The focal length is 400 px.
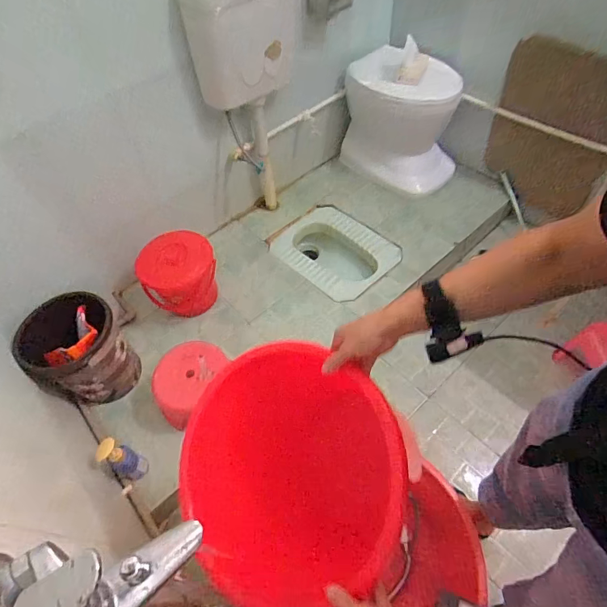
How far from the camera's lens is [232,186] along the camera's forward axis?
1.721 metres

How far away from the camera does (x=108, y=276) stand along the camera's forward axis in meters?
1.555

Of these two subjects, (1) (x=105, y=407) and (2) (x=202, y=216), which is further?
(2) (x=202, y=216)

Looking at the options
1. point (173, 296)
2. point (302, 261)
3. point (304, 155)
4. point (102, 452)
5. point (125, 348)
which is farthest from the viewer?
point (304, 155)

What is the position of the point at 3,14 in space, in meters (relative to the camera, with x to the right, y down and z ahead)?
(-0.685, -0.660, 0.909)

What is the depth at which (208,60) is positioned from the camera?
4.071ft

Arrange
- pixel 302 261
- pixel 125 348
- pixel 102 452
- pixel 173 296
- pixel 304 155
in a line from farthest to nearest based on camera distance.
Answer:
1. pixel 304 155
2. pixel 302 261
3. pixel 173 296
4. pixel 125 348
5. pixel 102 452

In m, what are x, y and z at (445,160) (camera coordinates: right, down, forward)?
(0.602, -0.604, 1.686)

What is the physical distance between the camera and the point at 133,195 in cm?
154.1

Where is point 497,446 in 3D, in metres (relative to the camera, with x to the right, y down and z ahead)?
(0.601, 0.445, 1.236)

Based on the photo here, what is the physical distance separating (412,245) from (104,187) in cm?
118.1

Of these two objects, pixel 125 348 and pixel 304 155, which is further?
pixel 304 155

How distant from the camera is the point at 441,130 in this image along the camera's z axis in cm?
161.0

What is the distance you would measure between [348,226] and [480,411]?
878mm

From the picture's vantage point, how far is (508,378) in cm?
128.6

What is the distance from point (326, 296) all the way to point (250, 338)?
32.0 centimetres

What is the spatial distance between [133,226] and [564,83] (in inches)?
63.96

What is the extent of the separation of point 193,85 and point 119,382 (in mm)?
981

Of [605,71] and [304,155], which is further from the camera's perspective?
[304,155]

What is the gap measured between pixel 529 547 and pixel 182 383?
1.051m

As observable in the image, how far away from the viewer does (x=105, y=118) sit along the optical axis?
1.294m

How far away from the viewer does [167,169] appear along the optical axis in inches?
60.83

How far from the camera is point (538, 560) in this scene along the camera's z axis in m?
1.044
